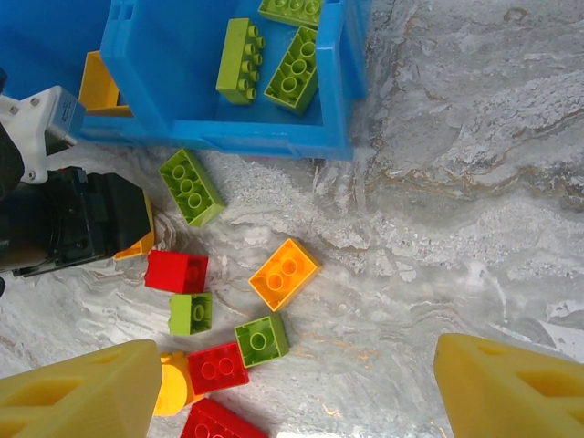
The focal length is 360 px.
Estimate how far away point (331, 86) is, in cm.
20.1
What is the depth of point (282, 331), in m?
0.277
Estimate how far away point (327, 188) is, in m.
0.291
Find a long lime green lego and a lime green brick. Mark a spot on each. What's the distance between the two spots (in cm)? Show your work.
Long lime green lego: pixel (244, 45), depth ≈ 29.3 cm
Lime green brick: pixel (189, 309), depth ≈ 28.0 cm
Gap across the image ≈ 21.9 cm
Depth gap = 29.3 − 28.0 = 1.3 cm
Straight-line distance = √(gap across the image² + depth gap²) = √(21.9² + 1.3²) = 21.9 cm
